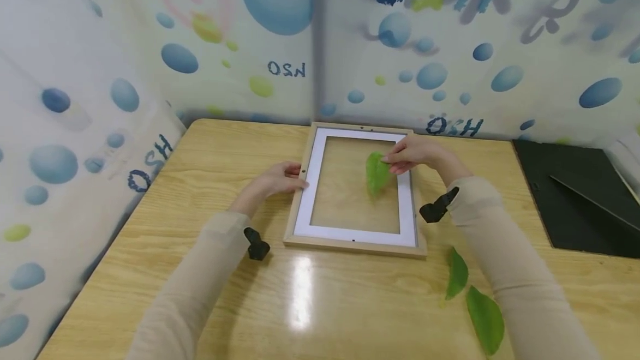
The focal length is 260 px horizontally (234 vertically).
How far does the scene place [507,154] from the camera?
578mm

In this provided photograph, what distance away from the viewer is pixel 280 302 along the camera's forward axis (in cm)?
40.3

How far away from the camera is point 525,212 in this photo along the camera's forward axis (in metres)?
0.485

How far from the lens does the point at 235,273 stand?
43.2 centimetres

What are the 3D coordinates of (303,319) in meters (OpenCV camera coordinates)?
(-0.024, 0.226, 0.386)

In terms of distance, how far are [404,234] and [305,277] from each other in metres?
0.183

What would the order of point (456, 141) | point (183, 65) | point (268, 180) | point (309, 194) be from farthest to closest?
point (456, 141), point (183, 65), point (309, 194), point (268, 180)

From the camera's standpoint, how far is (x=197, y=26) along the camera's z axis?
481 mm

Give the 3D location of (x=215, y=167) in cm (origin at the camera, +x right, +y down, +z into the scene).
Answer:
(-22.1, -3.0, 56.0)

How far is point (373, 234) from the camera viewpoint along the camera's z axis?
17.61 inches

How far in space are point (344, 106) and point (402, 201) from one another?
11.20 inches

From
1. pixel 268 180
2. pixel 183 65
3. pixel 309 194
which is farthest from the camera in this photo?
pixel 183 65

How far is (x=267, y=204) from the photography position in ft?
1.670

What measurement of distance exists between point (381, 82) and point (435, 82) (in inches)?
4.38

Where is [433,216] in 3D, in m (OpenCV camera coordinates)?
(0.172, 0.062, 0.386)

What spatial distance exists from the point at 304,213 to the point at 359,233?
4.17 inches

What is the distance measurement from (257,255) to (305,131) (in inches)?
14.07

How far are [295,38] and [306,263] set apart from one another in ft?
1.442

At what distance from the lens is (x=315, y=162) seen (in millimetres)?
543

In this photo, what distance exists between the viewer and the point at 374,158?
490 millimetres

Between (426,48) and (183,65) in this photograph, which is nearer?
(426,48)

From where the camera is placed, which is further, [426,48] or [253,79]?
[253,79]
